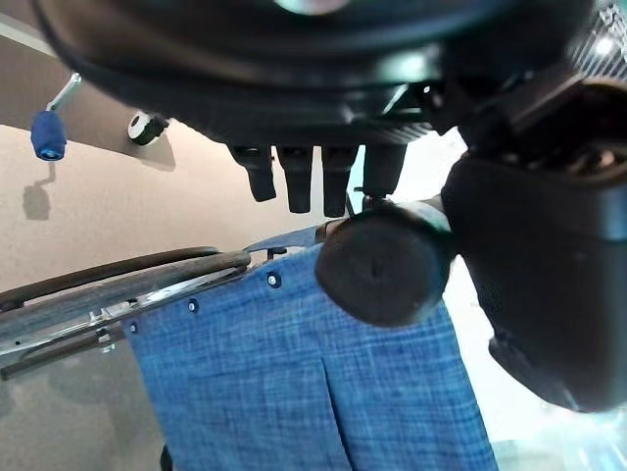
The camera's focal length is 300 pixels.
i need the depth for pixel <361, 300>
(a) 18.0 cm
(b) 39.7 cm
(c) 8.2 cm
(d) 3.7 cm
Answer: (c) 8.2 cm
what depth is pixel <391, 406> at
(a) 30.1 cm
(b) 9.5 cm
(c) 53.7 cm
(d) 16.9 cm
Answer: (d) 16.9 cm
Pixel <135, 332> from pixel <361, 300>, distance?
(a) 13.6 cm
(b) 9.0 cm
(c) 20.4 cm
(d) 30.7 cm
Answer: (d) 30.7 cm
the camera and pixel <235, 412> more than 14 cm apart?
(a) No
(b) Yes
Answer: (b) Yes
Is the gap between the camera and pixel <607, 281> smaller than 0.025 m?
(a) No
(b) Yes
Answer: (a) No
